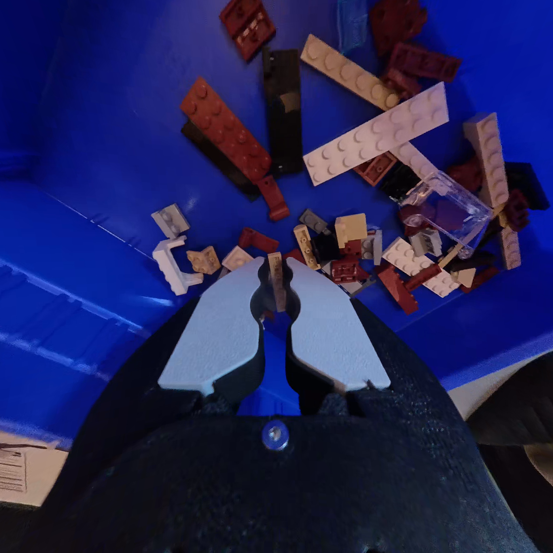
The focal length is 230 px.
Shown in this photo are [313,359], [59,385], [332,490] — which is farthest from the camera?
[59,385]

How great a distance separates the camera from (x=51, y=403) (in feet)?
0.291

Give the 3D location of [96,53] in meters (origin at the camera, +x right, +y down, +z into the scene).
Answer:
(-0.077, -0.096, 0.100)

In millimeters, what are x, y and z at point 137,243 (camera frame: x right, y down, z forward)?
(-90, -21, 150)

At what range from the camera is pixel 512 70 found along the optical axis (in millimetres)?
102

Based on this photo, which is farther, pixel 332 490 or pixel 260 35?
pixel 260 35

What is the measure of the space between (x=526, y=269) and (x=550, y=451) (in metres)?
0.366

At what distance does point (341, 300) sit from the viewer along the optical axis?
0.310 feet

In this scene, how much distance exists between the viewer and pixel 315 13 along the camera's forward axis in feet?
0.305

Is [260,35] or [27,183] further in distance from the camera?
[27,183]

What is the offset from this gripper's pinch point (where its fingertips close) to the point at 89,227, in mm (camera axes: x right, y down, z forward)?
(-111, -21, -6)

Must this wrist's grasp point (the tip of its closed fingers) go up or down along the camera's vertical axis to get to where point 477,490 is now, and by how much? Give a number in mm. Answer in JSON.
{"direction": "down", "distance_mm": 51}

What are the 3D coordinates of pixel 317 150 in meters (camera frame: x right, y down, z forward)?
(0.021, -0.063, 0.117)

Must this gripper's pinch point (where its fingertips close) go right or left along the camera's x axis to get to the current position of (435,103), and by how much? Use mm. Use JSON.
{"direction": "right", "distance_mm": 71}

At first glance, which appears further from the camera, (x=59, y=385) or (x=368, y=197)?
(x=368, y=197)

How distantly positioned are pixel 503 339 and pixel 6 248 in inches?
10.71

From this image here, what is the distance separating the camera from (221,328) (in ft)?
0.266

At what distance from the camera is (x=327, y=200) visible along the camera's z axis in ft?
0.444

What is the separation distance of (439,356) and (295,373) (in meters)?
0.148

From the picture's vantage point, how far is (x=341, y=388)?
0.207 feet

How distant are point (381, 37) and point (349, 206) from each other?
0.232 feet

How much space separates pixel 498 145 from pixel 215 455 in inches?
6.56

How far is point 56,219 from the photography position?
12.8cm

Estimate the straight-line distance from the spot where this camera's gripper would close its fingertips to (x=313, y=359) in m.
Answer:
0.082

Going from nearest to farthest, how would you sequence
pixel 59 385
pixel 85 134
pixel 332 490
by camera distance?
1. pixel 332 490
2. pixel 59 385
3. pixel 85 134

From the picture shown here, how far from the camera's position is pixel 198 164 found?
125mm

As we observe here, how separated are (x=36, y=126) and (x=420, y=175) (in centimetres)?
19.7
